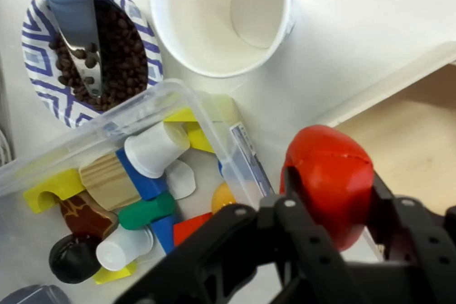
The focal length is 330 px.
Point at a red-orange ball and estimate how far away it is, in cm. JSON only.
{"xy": [330, 168], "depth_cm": 14.3}
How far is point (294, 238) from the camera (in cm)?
9.7
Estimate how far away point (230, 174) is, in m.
0.228
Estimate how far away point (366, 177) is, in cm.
14.6
